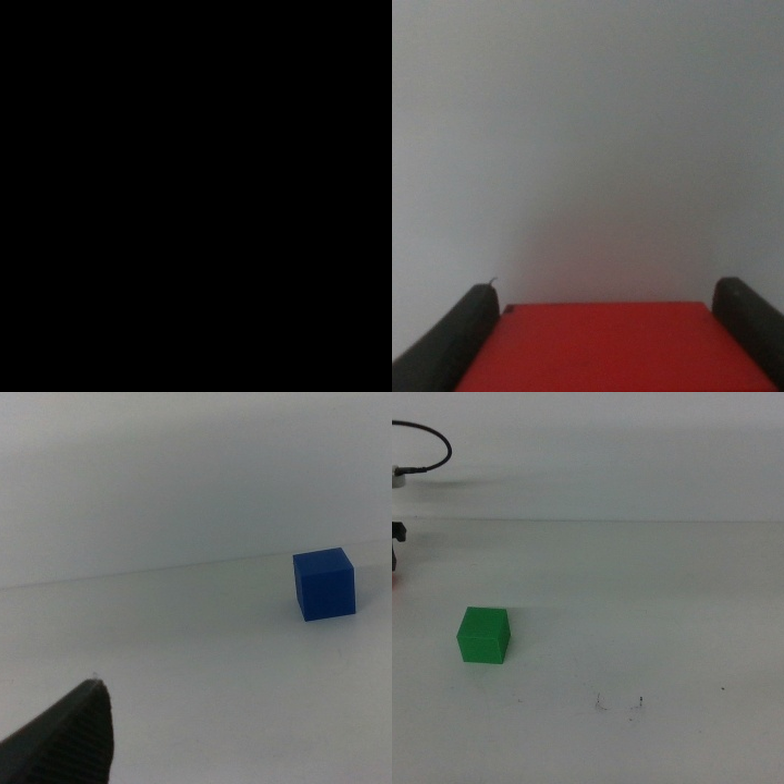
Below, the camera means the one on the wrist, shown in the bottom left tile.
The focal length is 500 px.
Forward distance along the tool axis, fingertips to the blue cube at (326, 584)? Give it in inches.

13.5

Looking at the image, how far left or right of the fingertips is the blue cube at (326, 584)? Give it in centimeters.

right 7.4

